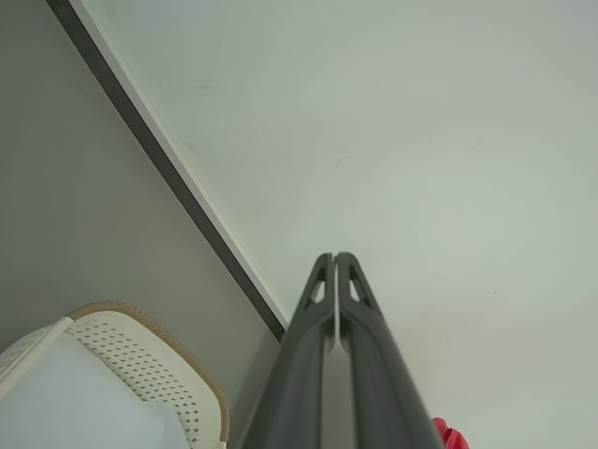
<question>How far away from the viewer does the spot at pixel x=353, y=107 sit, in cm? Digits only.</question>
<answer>52.6</answer>
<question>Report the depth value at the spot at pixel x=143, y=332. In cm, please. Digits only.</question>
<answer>40.5</answer>
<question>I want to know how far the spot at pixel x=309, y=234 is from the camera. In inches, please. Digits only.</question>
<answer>26.8</answer>
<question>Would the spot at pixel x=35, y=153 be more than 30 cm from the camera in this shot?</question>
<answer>yes</answer>
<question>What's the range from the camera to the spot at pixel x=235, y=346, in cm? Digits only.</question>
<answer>73.8</answer>
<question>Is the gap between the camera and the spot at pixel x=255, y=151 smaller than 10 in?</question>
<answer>no</answer>
